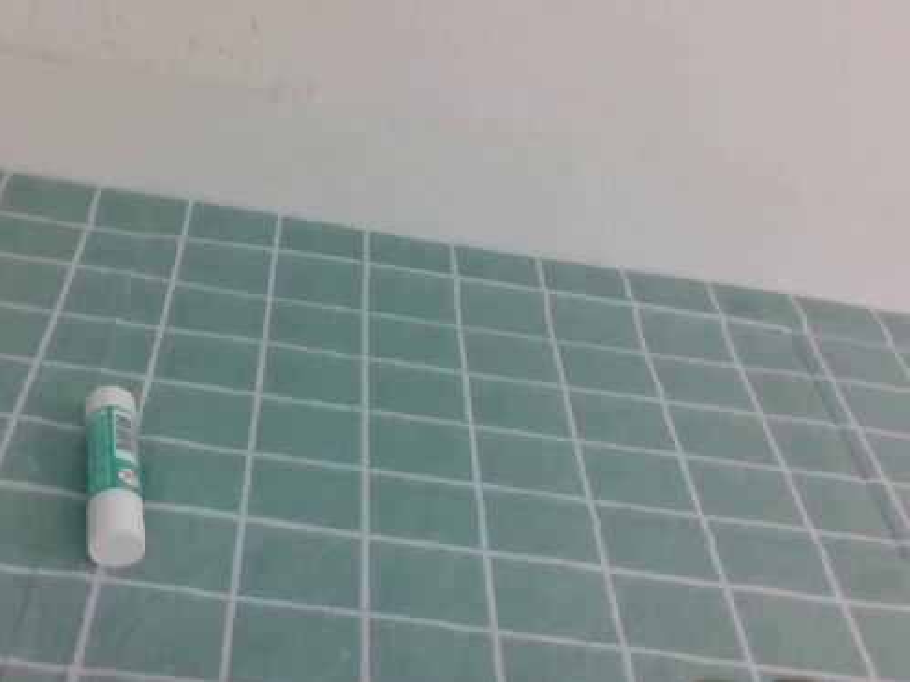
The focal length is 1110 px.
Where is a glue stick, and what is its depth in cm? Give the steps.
Location: (111, 414)
Endpoints: (88, 477), (137, 476)
Span in pixels = √((137 - 88)² + (477 - 476)²) = 49 px
True span ≈ 1.9 cm
Distance from the camera = focal length · true span / span in pixels = 1110 · 1.9 / 49 = 43.0 cm
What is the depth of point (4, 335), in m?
0.51
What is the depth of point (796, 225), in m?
0.63
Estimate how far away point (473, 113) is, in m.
0.60
